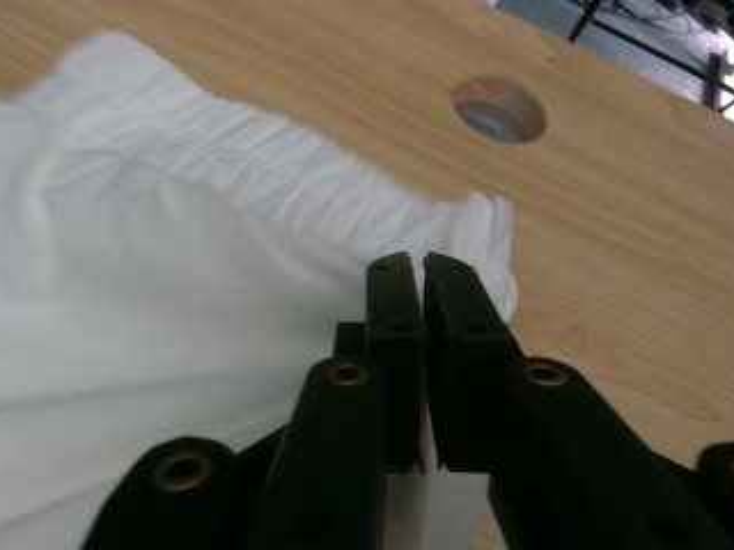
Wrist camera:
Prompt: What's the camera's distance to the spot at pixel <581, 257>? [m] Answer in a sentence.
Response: The spot at pixel <581, 257> sits 0.207 metres from the camera.

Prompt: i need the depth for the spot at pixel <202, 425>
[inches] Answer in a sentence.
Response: The distance from the camera to the spot at pixel <202, 425> is 5.1 inches.

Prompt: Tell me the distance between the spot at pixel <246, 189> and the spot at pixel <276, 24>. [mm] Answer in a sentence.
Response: As the crow flies, the spot at pixel <246, 189> to the spot at pixel <276, 24> is 110 millimetres.

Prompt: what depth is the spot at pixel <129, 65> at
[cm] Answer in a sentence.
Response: Relative to the camera, the spot at pixel <129, 65> sits at a depth of 21.0 centimetres.

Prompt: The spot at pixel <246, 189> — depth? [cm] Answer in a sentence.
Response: The spot at pixel <246, 189> appears at a camera distance of 18.4 centimetres.

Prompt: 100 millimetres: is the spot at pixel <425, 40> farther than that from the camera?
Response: yes

